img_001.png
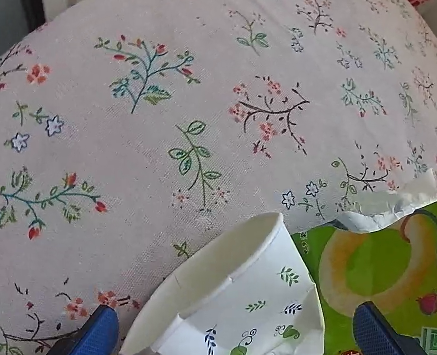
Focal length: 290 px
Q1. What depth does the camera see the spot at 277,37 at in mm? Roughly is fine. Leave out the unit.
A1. 175

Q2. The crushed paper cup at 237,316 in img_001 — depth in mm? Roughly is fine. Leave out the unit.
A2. 103

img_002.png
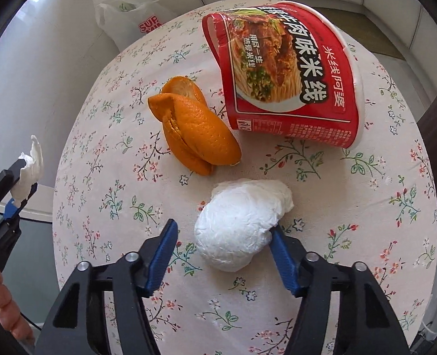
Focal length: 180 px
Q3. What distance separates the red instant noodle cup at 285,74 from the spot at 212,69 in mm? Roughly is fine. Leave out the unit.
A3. 131

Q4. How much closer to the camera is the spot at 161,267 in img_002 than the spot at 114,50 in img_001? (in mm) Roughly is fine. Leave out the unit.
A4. 54

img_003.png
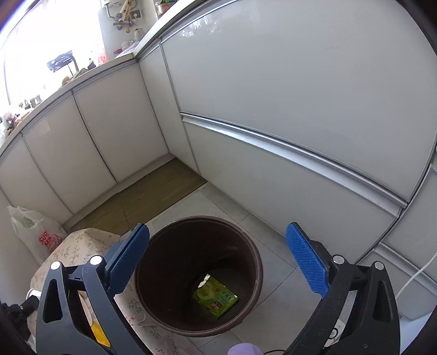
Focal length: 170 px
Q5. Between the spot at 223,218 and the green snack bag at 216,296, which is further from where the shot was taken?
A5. spot at 223,218

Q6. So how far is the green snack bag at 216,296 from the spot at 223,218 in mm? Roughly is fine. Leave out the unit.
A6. 333

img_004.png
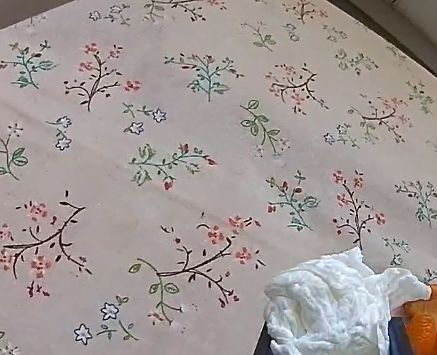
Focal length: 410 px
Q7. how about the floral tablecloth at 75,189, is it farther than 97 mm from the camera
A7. yes

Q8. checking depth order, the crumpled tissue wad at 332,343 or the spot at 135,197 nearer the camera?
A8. crumpled tissue wad at 332,343

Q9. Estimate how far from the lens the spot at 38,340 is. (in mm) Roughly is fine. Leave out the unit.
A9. 176

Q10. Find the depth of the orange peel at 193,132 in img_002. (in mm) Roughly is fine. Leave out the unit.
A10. 115

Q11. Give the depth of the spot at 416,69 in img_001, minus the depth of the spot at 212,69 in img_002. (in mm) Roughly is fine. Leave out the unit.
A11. 75

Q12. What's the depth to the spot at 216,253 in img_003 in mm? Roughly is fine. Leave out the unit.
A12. 444

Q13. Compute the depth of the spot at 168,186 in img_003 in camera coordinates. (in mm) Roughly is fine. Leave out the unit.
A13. 932

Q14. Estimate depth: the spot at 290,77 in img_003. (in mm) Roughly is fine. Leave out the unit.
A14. 212

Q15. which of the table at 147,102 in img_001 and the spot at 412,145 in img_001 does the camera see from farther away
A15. spot at 412,145 in img_001

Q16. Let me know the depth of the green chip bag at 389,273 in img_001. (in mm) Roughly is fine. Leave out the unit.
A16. 123

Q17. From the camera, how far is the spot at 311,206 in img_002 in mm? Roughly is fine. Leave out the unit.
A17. 112

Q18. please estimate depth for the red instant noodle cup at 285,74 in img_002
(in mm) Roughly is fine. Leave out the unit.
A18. 71

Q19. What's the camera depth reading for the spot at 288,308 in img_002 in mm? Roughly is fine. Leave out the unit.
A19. 99

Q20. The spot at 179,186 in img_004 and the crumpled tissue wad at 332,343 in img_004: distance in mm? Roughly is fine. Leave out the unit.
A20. 158

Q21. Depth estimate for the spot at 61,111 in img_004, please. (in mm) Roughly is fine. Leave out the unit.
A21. 235

